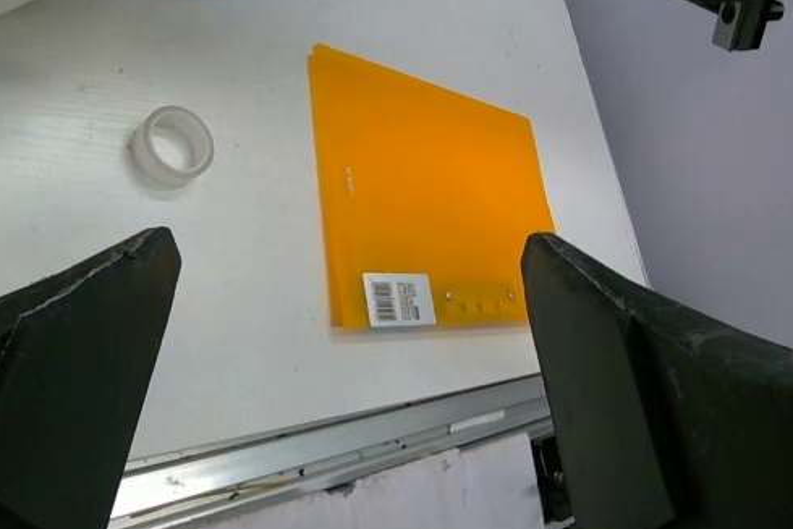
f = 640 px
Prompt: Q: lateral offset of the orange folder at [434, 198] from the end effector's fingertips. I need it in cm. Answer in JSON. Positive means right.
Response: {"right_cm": 6.4}

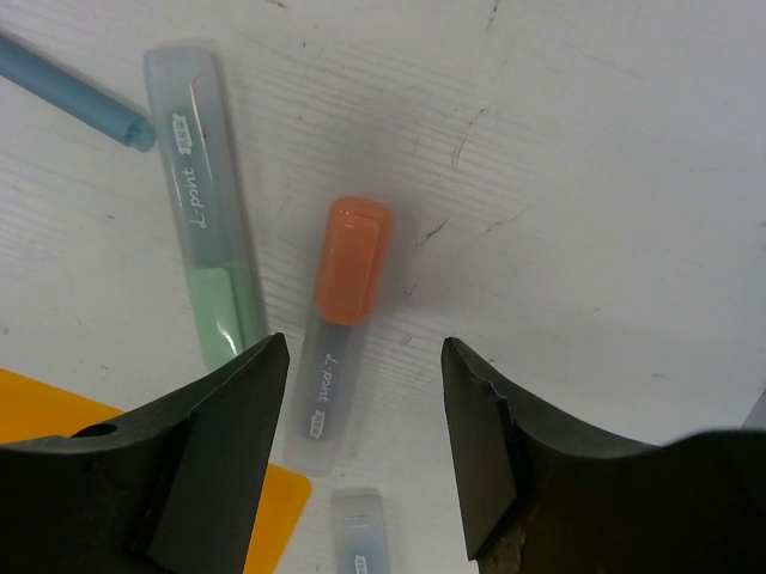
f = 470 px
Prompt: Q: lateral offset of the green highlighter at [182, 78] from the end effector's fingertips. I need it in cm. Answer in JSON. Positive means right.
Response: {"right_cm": -6.2}

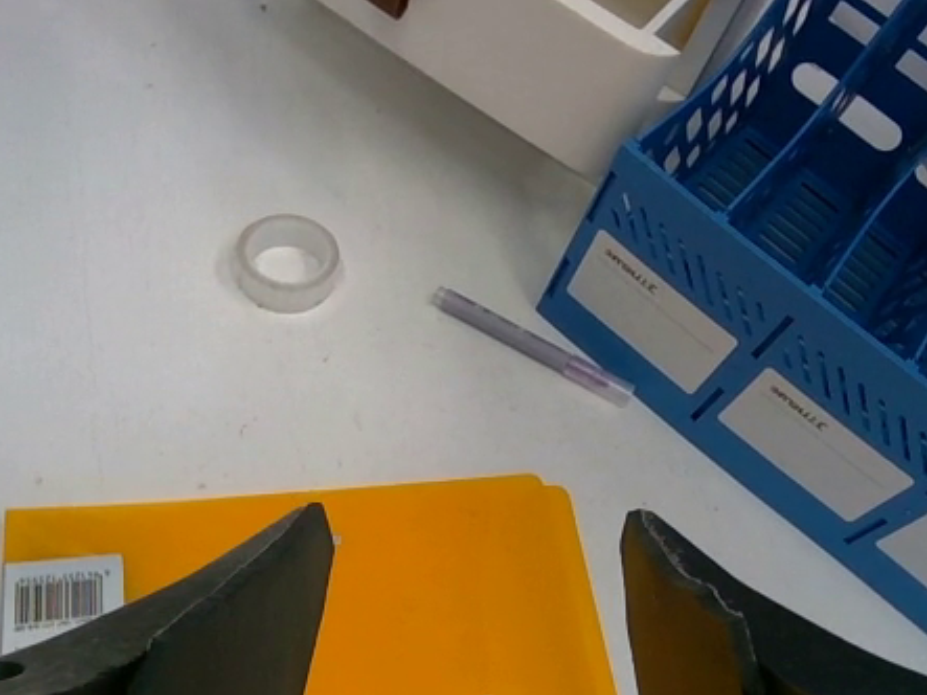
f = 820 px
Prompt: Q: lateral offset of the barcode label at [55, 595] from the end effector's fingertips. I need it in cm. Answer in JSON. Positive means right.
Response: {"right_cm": -17.1}

